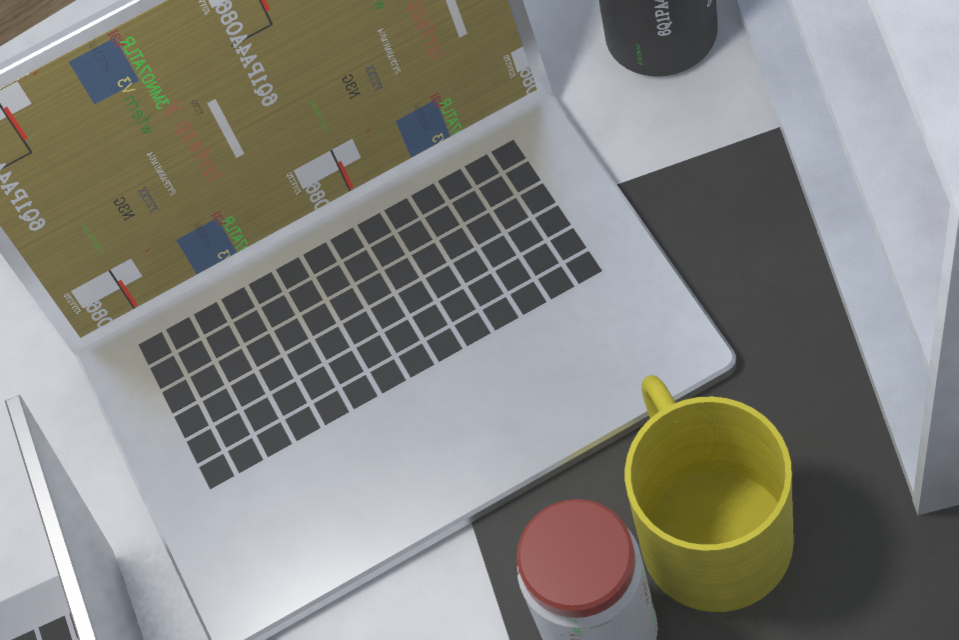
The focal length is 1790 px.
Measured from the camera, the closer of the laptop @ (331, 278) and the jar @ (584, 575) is the jar.
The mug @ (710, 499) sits 99.4 cm from the camera.
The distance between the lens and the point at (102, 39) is 95.9 cm.
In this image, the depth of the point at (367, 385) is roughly 105.2 cm.
